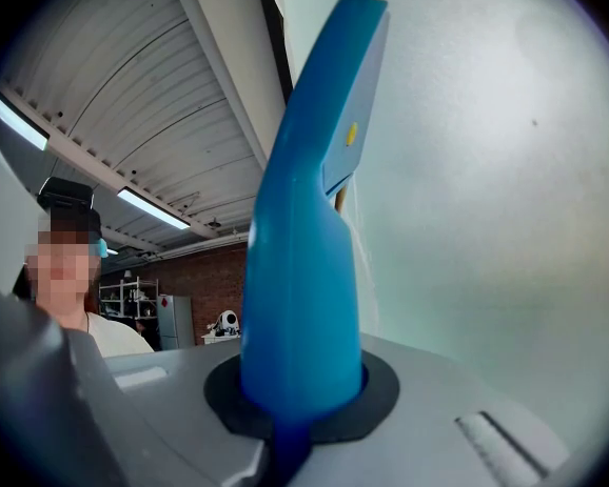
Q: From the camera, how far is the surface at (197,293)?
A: 117.0 inches
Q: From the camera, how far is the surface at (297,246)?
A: 2.2 inches
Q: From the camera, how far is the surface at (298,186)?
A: 2.4 inches
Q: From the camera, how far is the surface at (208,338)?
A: 87.5 inches
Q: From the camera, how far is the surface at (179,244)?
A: 124.8 inches
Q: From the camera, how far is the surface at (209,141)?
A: 51.7 inches
